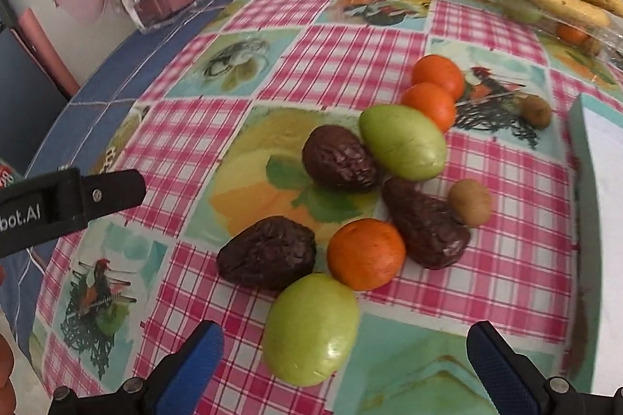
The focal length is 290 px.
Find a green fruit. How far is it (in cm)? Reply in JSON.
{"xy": [311, 326], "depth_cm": 11.2}
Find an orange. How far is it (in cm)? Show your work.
Location: (366, 251)
Opposite edges: (350, 223), (381, 285)
Size in the image = √((381 - 350)² + (285 - 223)²) = 69 px
Physical size ≈ 3.2 cm
Distance from the camera = focal length × physical size / size in the image = 290 × 3.2 / 69 = 13.4 cm
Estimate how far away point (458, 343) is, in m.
0.134
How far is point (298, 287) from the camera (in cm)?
11.9
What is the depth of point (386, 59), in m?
0.216
